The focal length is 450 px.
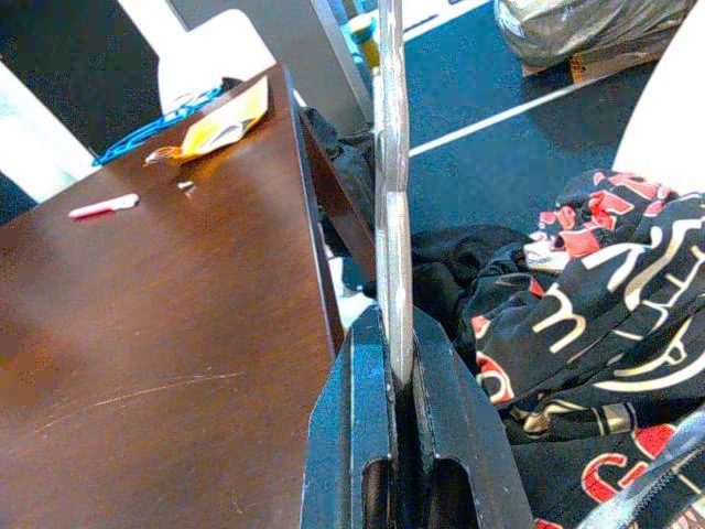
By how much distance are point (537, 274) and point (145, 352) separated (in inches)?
11.42

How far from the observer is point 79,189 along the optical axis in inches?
27.50

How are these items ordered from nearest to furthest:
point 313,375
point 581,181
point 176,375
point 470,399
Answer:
point 470,399
point 313,375
point 176,375
point 581,181

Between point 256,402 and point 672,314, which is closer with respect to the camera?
point 256,402

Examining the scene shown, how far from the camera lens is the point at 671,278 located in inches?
11.00

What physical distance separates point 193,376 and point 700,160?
0.356 metres

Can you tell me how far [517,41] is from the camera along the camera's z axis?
1.439 m

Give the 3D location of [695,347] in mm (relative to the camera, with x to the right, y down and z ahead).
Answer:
(203, 52, 264)

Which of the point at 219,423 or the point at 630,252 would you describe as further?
the point at 630,252

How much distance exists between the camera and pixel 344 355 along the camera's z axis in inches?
3.35

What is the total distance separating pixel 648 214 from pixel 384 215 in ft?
0.996

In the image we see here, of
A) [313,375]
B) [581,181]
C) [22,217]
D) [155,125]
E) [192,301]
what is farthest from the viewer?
[155,125]

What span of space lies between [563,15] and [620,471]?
4.650 ft

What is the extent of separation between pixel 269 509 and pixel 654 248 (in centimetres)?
26.0

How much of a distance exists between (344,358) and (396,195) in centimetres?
3.2

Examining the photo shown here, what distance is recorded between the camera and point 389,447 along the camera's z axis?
6.6 centimetres

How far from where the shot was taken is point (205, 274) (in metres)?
0.327

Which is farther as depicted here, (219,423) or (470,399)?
(219,423)

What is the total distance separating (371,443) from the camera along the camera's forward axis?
0.216 feet

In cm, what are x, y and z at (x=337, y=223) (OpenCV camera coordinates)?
(-2.4, -6.2, 77.8)

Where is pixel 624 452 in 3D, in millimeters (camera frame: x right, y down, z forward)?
(165, 117, 269)

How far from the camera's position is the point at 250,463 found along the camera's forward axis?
0.194 meters

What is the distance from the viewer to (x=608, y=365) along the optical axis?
0.933ft
